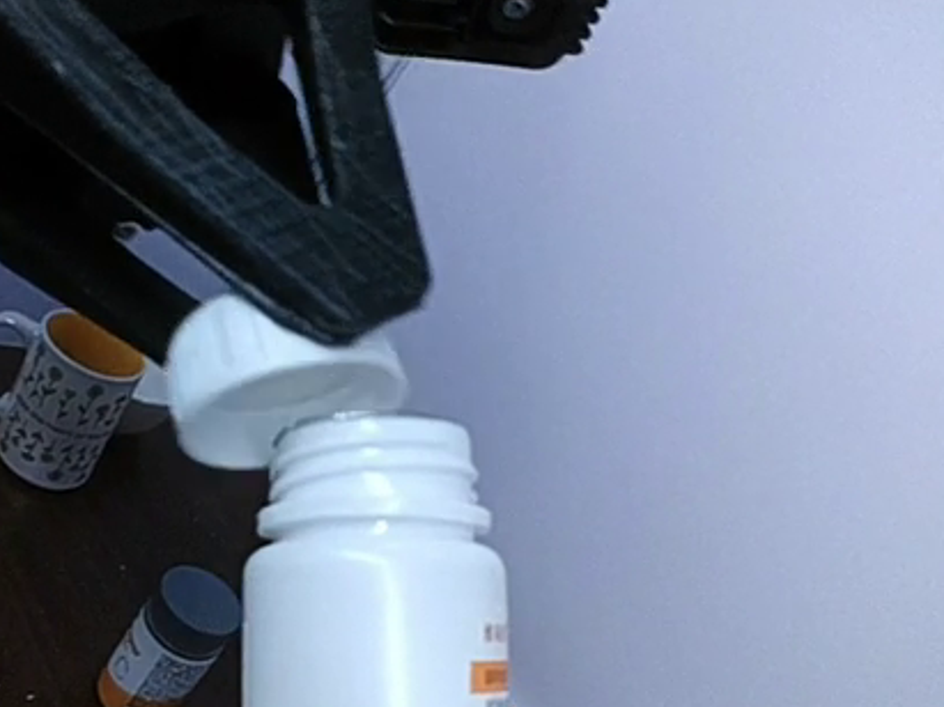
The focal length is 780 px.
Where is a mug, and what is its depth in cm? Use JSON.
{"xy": [72, 389], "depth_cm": 53.0}
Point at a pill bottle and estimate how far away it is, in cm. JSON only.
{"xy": [375, 591], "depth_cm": 8.2}
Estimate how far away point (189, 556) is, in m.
0.614
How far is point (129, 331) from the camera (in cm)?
12.4
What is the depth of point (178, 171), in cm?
8.7
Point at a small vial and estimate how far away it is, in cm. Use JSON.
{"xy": [180, 632], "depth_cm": 40.4}
